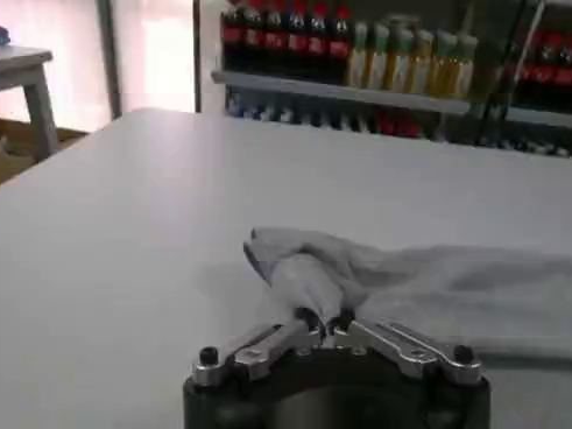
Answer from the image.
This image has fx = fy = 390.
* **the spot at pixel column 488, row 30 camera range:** 47.5 in
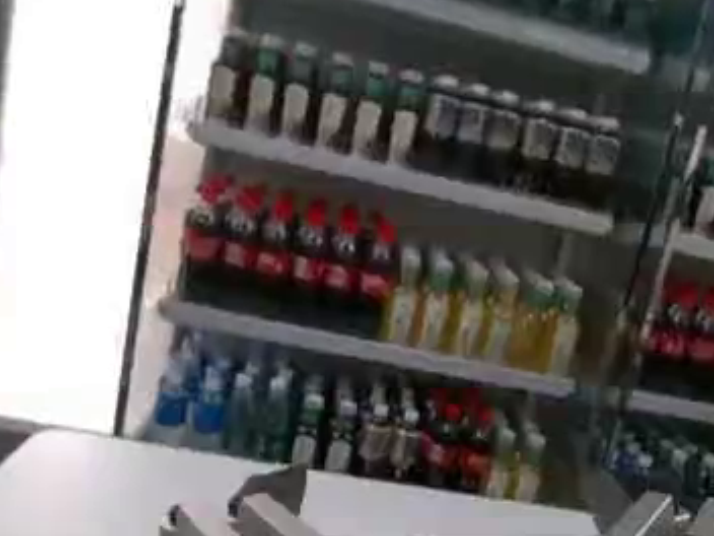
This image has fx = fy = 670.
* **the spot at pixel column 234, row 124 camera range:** 54.8 in
